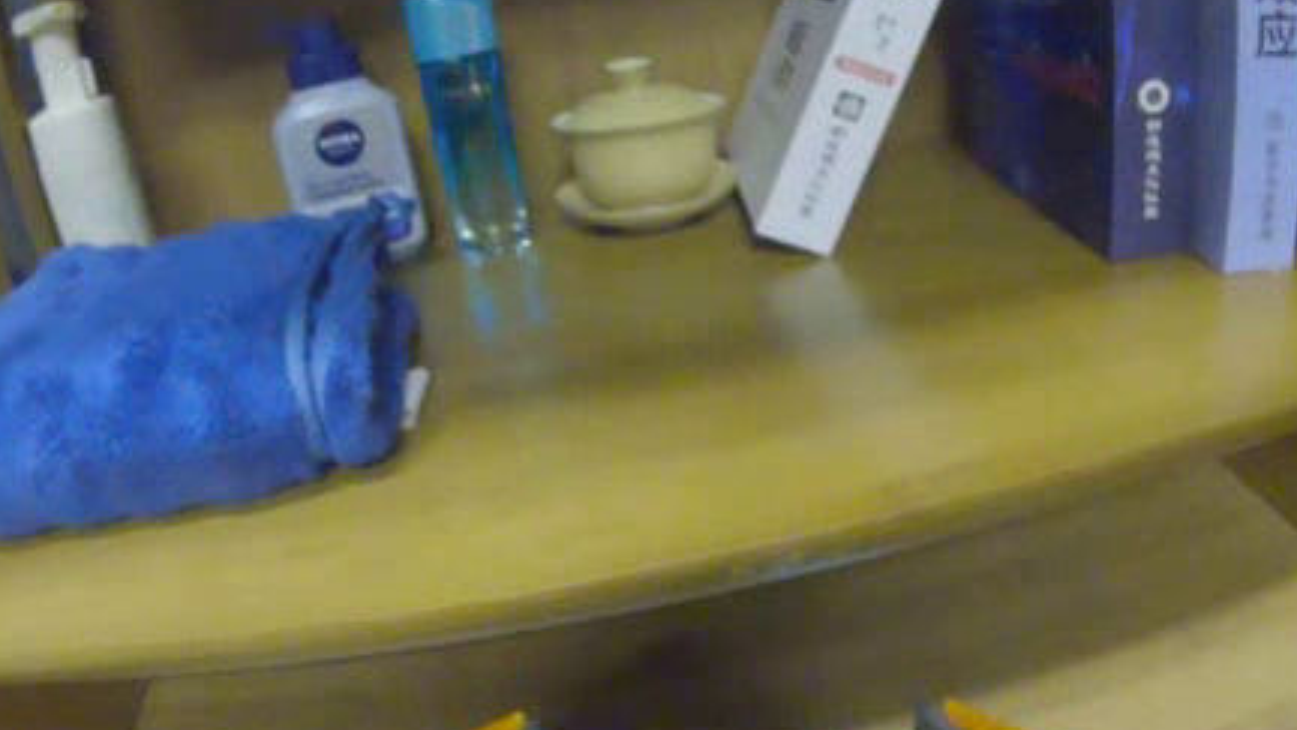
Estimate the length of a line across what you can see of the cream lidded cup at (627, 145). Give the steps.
True size ≈ 7.1 cm
Opposite edges: (560, 148), (719, 142)
Size in pixels = √((719 - 560)² + (148 - 142)²) = 159 px
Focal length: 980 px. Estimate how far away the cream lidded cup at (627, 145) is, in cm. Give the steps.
Distance from the camera = focal length × true size / size in pixels = 980 × 7.1 / 159 = 43.8 cm
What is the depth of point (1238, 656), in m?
0.30
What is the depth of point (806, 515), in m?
0.24
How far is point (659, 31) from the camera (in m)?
0.50
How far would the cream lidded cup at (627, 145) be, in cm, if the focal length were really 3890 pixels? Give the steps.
Distance from the camera = focal length × true size / size in pixels = 3890 × 7.1 / 159 = 173.7 cm
